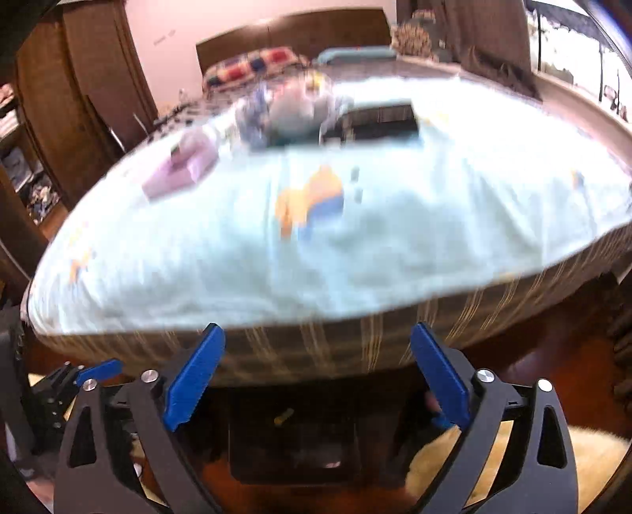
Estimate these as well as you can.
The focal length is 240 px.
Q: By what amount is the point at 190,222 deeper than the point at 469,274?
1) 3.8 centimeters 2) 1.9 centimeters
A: 1) 3.8 centimeters
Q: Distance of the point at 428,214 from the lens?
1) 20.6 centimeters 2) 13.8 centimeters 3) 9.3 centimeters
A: 2) 13.8 centimeters
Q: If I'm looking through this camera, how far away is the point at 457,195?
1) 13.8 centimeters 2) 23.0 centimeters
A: 1) 13.8 centimeters
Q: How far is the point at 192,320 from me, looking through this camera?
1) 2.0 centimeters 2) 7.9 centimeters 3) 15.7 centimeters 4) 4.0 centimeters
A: 3) 15.7 centimeters
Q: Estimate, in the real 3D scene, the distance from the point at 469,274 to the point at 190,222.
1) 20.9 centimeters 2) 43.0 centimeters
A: 1) 20.9 centimeters
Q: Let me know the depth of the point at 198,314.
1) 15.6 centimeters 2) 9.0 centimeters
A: 1) 15.6 centimeters
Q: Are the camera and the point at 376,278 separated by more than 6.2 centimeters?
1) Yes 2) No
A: 1) Yes
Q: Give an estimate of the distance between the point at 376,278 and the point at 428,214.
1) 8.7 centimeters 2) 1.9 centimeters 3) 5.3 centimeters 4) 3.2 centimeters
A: 3) 5.3 centimeters
